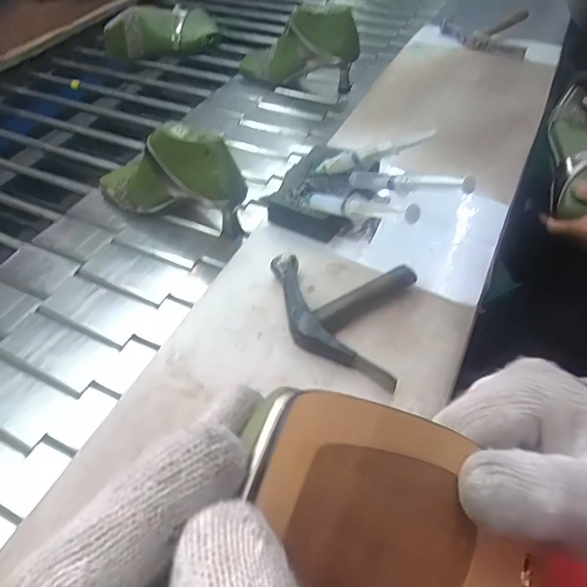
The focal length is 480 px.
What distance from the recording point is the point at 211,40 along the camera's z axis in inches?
40.65

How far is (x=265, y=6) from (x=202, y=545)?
4.486 feet

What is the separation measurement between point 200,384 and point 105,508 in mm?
305

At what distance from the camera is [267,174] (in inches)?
28.55

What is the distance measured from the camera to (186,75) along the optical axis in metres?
0.957

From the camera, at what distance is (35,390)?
47.7 cm

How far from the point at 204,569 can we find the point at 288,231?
1.494ft

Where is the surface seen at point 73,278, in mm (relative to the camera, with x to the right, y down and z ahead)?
(-265, -18, 580)

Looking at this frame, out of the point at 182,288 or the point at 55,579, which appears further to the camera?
the point at 182,288

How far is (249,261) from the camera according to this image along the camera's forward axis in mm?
505

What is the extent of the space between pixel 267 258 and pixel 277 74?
56.5cm

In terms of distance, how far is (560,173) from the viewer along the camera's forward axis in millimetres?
682

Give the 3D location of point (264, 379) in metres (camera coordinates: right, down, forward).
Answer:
(-0.025, 0.074, 0.407)

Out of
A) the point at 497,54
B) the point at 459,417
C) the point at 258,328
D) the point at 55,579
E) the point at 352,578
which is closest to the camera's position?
the point at 55,579

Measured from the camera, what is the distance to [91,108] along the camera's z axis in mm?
890

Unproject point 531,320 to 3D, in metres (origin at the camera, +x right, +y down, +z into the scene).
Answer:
(0.387, 0.044, 0.768)

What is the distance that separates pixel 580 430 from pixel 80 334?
18.97 inches

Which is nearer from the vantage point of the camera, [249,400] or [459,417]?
[249,400]

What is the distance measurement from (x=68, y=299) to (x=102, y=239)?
0.106 meters

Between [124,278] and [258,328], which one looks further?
[124,278]

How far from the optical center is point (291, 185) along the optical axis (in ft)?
1.752

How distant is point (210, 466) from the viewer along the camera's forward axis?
114 mm

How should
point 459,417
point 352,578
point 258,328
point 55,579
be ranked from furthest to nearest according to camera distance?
1. point 258,328
2. point 459,417
3. point 352,578
4. point 55,579
